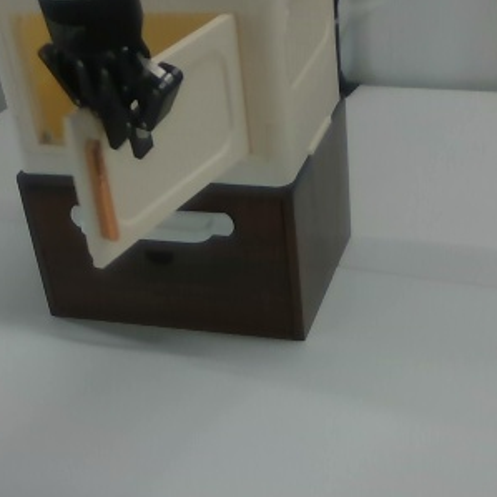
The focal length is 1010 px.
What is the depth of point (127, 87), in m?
0.81
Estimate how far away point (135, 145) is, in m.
0.86
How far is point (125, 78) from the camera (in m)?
0.80
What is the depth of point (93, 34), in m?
0.75
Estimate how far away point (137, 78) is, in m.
0.80
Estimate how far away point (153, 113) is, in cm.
80.8
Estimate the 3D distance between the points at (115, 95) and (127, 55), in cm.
4.5
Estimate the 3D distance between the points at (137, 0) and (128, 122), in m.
0.11
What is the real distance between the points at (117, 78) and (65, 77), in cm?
6.6
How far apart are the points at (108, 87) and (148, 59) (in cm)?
4.2
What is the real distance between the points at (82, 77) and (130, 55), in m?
0.06
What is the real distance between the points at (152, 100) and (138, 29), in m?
0.06
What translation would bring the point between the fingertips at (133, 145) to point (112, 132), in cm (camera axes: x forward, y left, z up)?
-1.3, 1.8, 1.0
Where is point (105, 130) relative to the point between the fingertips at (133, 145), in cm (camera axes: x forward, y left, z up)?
-1.4, 2.4, 1.1
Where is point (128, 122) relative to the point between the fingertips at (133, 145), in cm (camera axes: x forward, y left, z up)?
-4.8, 0.1, 1.2
